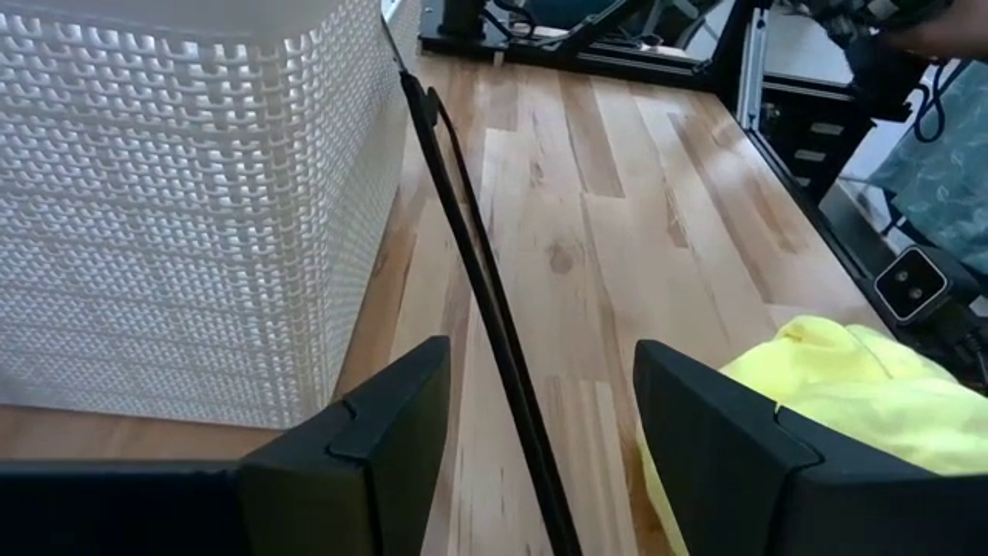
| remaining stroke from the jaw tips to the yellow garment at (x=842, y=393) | 105 millimetres. |
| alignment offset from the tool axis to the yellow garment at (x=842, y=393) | Right 151 millimetres / down 73 millimetres. |
